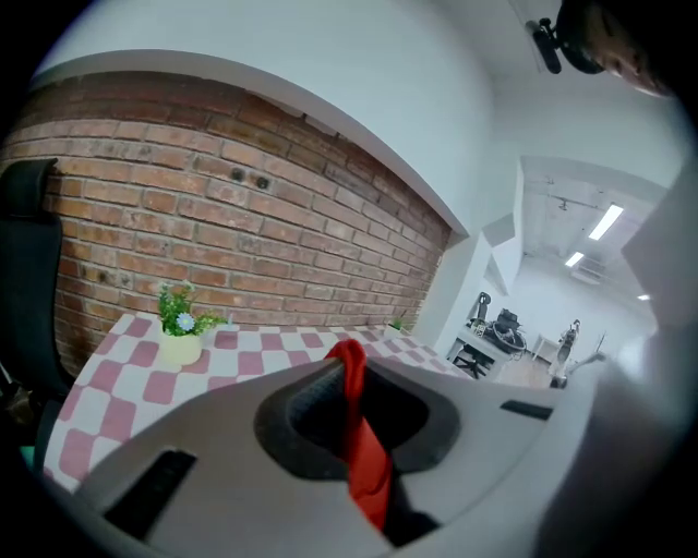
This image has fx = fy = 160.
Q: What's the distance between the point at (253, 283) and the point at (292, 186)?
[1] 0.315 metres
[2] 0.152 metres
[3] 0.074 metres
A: [1]
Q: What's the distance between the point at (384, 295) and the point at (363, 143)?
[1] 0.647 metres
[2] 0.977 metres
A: [1]
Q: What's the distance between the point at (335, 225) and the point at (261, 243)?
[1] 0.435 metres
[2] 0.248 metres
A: [2]
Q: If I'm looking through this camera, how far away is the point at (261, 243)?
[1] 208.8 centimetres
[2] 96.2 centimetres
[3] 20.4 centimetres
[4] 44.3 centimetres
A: [4]
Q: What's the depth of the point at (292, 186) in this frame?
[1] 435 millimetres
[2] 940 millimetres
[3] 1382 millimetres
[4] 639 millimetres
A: [1]
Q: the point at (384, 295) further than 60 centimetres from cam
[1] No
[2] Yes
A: [2]
